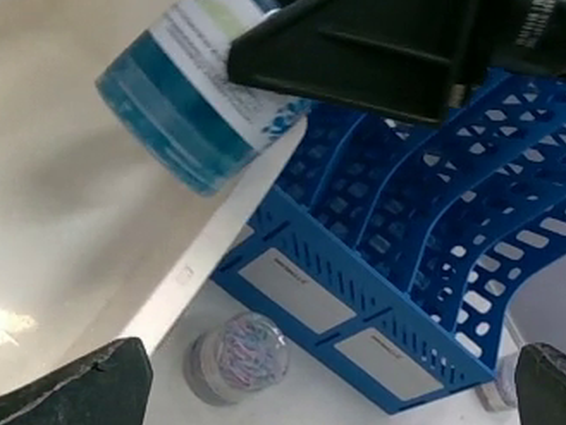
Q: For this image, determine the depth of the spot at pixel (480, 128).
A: about 55.4 centimetres
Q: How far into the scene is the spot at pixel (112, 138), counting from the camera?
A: about 36.5 centimetres
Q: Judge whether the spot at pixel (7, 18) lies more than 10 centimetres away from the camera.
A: yes
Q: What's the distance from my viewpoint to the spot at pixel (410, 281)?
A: about 50.4 centimetres
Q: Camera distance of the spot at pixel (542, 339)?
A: about 82.2 centimetres
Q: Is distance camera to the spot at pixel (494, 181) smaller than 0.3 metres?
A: no
